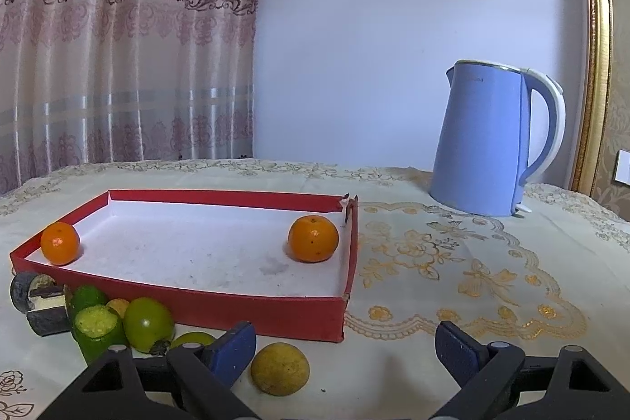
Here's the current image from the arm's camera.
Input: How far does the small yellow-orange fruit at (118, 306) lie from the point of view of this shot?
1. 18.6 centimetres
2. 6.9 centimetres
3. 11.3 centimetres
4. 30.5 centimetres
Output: 1
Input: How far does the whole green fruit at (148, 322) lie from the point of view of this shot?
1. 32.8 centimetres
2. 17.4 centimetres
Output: 2
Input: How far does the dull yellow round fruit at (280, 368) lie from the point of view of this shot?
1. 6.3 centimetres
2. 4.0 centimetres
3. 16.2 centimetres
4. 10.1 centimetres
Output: 3
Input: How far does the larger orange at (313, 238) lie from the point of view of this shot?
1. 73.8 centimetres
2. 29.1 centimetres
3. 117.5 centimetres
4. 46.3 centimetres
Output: 2
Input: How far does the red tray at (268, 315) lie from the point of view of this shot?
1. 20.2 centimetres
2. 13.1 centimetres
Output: 1
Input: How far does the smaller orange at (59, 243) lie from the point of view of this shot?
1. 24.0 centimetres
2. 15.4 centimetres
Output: 1
